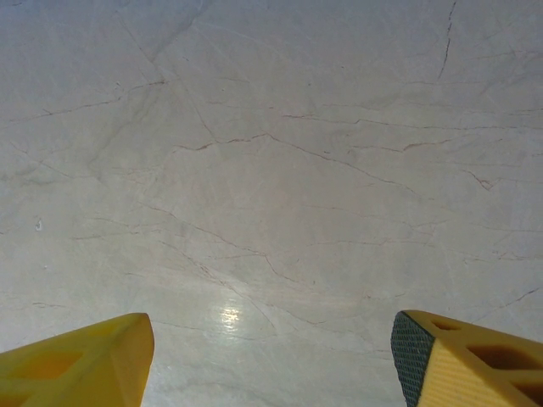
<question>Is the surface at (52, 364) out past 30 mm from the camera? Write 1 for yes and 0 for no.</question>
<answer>1</answer>
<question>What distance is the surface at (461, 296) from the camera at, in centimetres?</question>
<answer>22 cm or so.</answer>
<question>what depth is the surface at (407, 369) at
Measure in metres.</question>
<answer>I'd say 0.09 m.</answer>
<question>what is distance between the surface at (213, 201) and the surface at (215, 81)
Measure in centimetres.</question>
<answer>roughly 8 cm</answer>
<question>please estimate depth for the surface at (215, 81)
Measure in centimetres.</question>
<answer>About 23 cm.</answer>
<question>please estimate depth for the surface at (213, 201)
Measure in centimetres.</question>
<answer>I'd say 24 cm.</answer>
